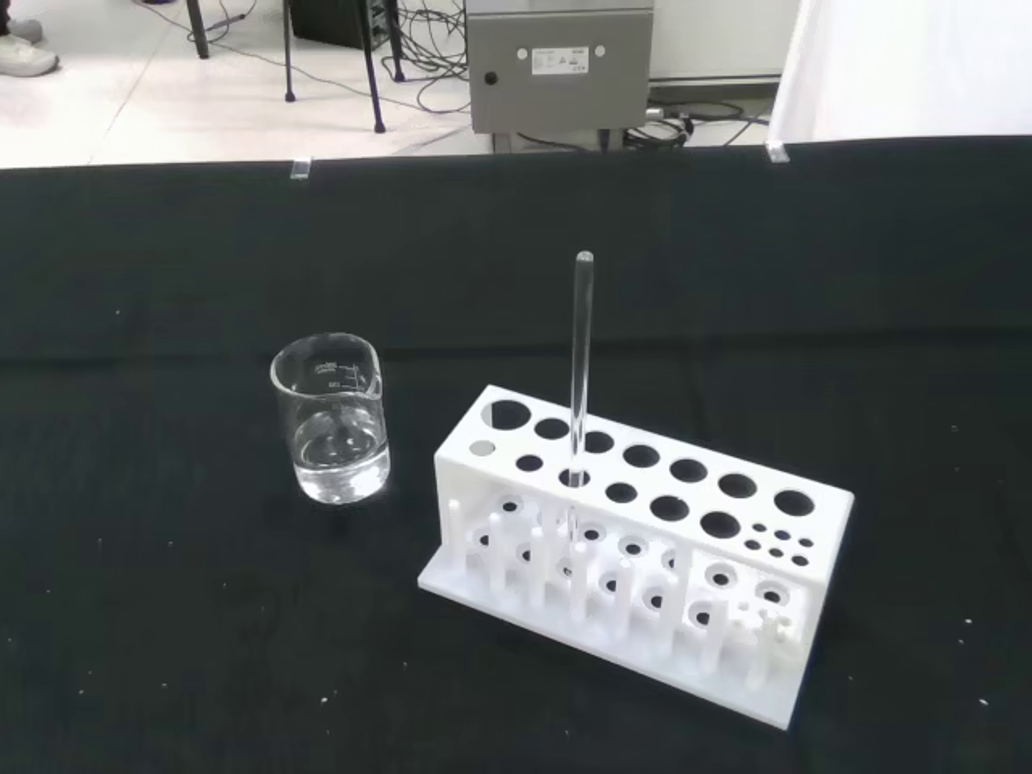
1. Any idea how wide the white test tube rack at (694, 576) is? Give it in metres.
About 0.132 m
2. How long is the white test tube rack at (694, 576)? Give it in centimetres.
About 22.7 cm
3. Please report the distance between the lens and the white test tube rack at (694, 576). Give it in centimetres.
About 57.1 cm
